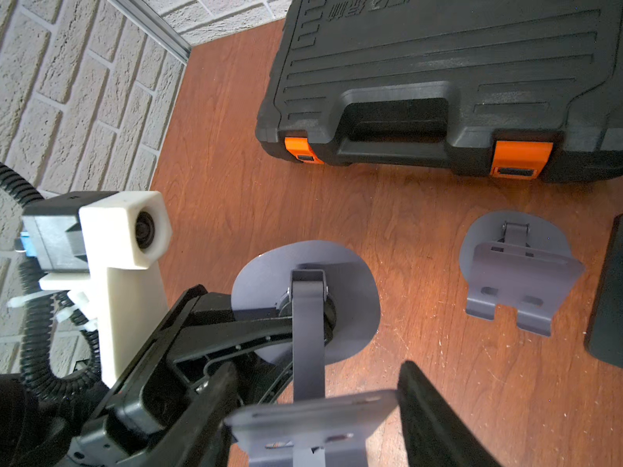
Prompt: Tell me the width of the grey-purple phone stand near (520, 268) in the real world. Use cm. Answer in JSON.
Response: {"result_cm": 9.3}

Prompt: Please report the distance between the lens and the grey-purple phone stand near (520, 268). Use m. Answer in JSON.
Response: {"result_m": 0.183}

